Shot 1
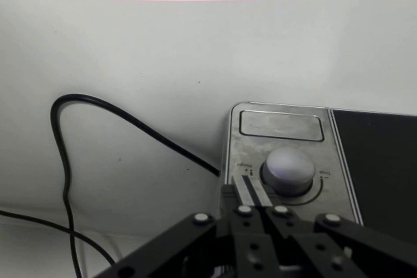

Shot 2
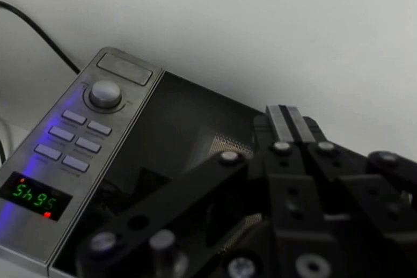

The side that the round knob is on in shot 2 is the left.
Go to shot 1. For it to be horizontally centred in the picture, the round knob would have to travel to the left.
